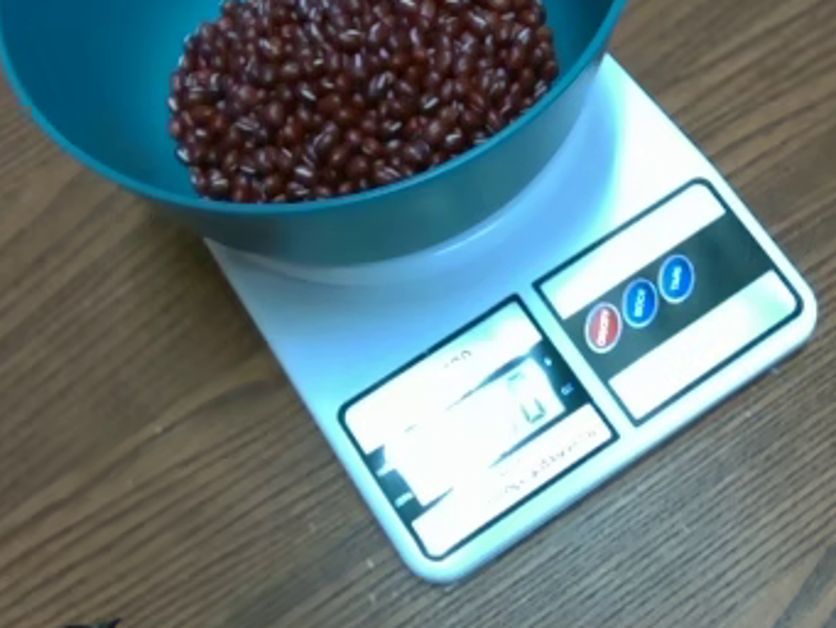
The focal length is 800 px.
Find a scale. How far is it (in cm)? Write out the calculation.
Position in the image: (498, 361)
Edges: (318, 423), (714, 168)
Size in pixels = √((714 − 318)² + (423 − 168)²) = 471 px
Physical size ≈ 15.3 cm
Depth = focal length × physical size / size in pixels = 800 × 15.3 / 471 = 26.0 cm
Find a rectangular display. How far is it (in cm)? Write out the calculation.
Position in the image: (484, 423)
Edges: (383, 488), (565, 364)
Size in pixels = √((565 − 383)² + (488 − 364)²) = 220 px
Physical size ≈ 6.7 cm
Depth = focal length × physical size / size in pixels = 800 × 6.7 / 220 = 24.4 cm
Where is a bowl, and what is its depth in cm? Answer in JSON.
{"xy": [96, 11], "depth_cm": 23.4}
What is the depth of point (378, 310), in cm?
25.5
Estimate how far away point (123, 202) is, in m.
0.300
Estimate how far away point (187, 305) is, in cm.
28.3
